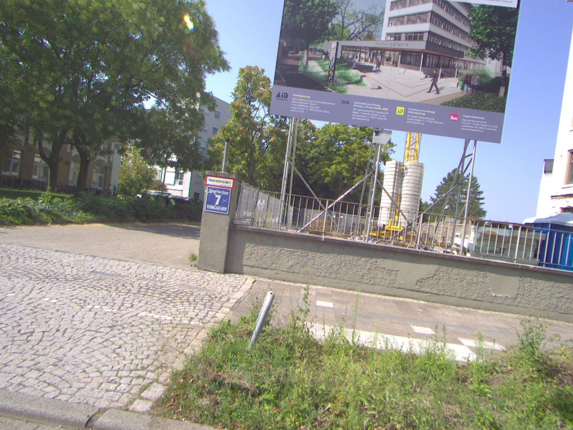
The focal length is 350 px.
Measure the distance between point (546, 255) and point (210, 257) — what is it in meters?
7.51

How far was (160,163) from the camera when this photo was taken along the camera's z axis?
58.7 feet

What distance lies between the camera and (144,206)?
56.1ft

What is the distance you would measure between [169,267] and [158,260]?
0.74 meters

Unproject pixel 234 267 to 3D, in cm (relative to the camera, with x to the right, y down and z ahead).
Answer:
(-107, 105, 733)

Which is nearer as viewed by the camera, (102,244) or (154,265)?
(154,265)

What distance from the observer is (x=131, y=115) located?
17178 millimetres

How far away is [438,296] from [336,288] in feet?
6.71

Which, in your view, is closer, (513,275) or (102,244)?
(513,275)

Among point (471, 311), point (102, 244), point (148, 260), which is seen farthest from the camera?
point (102, 244)

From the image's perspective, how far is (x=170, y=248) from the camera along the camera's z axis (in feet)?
31.9

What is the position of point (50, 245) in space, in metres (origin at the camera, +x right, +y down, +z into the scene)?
(-5.14, 0.64, 7.86)

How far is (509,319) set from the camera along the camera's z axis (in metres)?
6.33

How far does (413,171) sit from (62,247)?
2513 centimetres

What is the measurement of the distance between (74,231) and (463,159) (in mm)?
10713

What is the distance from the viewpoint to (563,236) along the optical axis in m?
7.83

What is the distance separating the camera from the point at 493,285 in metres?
6.86

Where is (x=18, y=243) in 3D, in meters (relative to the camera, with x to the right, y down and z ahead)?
(-5.74, 0.60, 7.73)

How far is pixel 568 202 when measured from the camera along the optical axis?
2555 cm

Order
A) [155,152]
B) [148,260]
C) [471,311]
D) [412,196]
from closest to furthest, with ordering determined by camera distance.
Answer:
[471,311] → [148,260] → [155,152] → [412,196]

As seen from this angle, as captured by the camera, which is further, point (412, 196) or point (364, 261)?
point (412, 196)

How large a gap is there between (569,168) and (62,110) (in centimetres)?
3226

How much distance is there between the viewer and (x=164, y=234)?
43.9 feet
